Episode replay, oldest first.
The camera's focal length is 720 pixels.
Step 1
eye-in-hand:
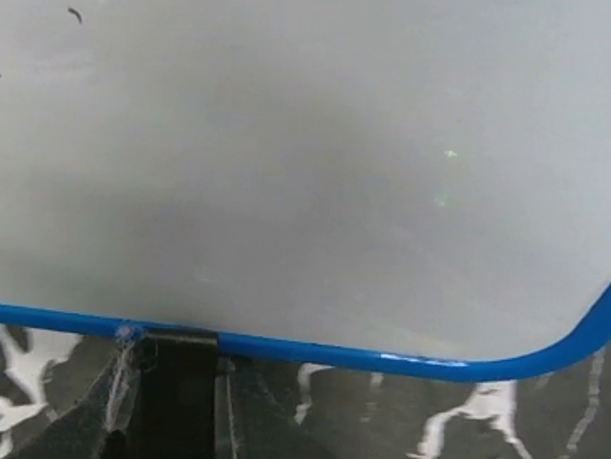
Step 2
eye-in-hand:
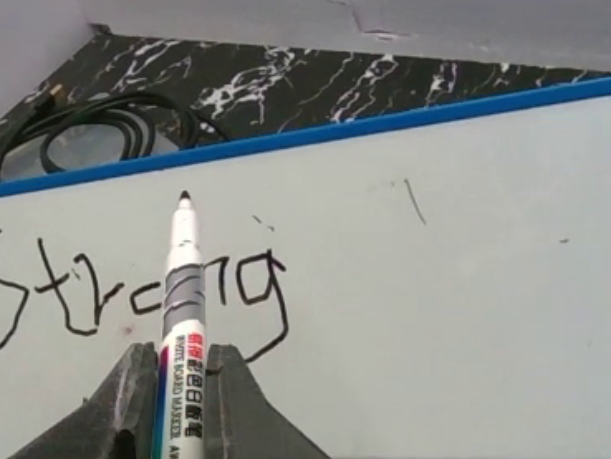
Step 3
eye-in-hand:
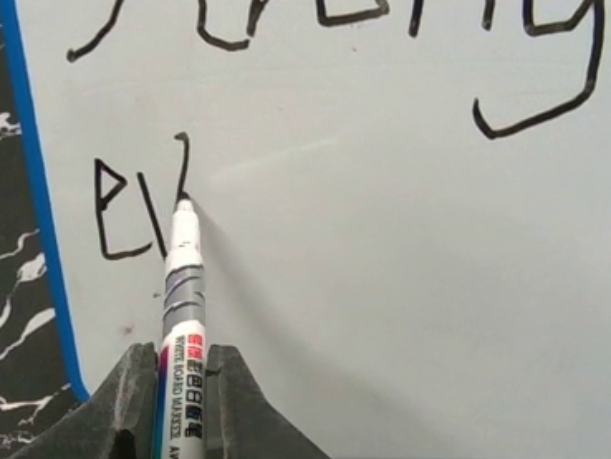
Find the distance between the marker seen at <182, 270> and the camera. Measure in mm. 173 mm.
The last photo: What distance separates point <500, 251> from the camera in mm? 194 mm.
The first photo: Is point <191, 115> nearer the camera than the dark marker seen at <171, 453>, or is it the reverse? Point <191, 115>.
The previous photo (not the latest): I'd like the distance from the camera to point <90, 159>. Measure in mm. 563 mm.
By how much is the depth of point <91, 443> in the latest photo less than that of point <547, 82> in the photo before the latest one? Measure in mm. 513 mm.
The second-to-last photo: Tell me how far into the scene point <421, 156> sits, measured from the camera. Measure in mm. 269 mm.
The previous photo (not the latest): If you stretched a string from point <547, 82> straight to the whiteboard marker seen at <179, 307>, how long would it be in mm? 509 mm.
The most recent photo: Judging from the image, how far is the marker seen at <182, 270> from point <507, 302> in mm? 89 mm.
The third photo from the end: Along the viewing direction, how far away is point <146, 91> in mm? 81 mm.
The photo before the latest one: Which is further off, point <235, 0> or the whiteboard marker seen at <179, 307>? Point <235, 0>.
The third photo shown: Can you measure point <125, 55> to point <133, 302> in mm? 82 mm.
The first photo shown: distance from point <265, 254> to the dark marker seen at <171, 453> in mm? 68 mm.
